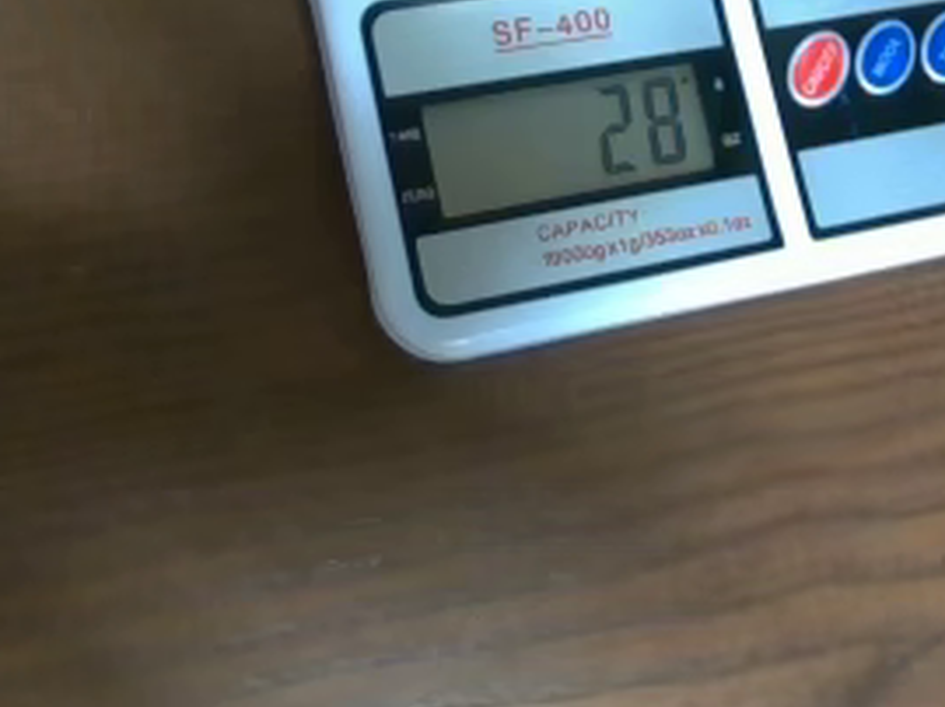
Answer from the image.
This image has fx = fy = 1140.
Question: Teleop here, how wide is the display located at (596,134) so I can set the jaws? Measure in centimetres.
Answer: roughly 2.0 cm

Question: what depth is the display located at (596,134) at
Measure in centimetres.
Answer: roughly 20.2 cm

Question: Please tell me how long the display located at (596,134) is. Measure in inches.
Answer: roughly 2.0 in

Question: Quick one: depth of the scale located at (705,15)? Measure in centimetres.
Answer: roughly 21.0 cm

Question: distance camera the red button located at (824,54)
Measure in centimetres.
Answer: roughly 21.3 cm

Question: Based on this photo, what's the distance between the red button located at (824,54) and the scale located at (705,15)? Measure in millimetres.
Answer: roughly 24 mm

